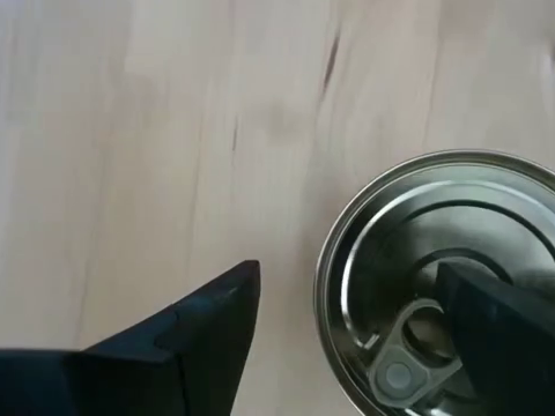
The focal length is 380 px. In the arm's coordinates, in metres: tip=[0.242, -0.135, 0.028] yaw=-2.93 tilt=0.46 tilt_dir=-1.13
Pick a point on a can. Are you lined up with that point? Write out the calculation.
Can: at (472, 207)
Where the gripper would land: (340, 273)
Offset right in the image ≈ 0.041 m
Offset up in the image ≈ 0.021 m
Image right, in the arm's axes = (cos(yaw), sin(yaw)) = (cos(-2.93), sin(-2.93)) = (-0.978, -0.210)
Image up, in the arm's axes = (-sin(yaw), cos(yaw)) = (0.210, -0.978)
Move = offset right × image right + offset up × image up = 0.041 × (-0.978, -0.210) + 0.021 × (0.210, -0.978) = (-0.036, -0.029) m
Goal = tip + move = (0.242, -0.135) + (-0.036, -0.029) = (0.206, -0.164) m
Length of the move = √((-0.036)² + (-0.029)²) = 0.046 m
Lined up (within 0.02 m)? 0.046 ≥ 0.02, so no
